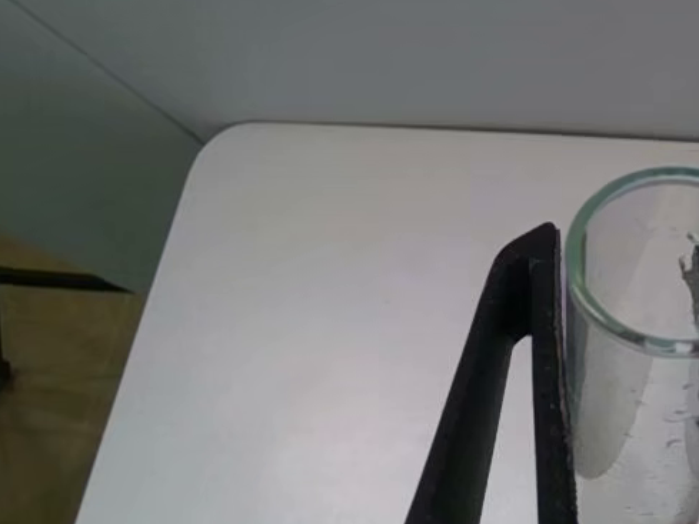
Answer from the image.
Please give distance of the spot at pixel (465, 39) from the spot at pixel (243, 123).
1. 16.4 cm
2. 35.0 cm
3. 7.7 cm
1. 16.4 cm

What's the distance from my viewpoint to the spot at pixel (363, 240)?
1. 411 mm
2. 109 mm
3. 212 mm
1. 411 mm

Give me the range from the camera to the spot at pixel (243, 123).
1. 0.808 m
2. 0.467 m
2. 0.467 m

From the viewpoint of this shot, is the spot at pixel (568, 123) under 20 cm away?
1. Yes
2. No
2. No

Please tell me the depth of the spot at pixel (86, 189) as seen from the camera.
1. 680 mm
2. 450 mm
1. 680 mm

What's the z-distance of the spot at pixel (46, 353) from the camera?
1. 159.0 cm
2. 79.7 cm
1. 159.0 cm

